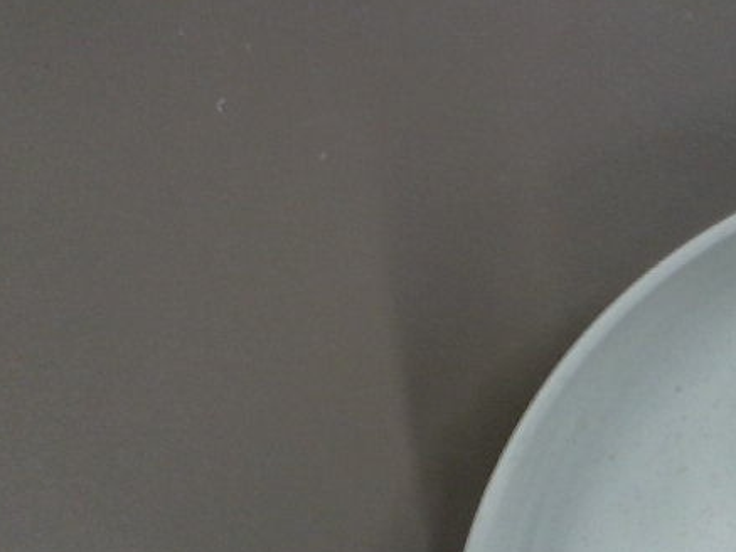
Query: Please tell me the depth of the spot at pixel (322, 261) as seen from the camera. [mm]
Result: Around 168 millimeters
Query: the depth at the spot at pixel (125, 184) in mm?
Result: Around 166 millimeters
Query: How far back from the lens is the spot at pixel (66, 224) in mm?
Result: Around 165 millimeters
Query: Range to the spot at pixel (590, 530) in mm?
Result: Around 167 millimeters
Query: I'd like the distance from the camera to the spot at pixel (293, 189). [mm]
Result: Around 168 millimeters
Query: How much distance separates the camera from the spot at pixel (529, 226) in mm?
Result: Around 170 millimeters
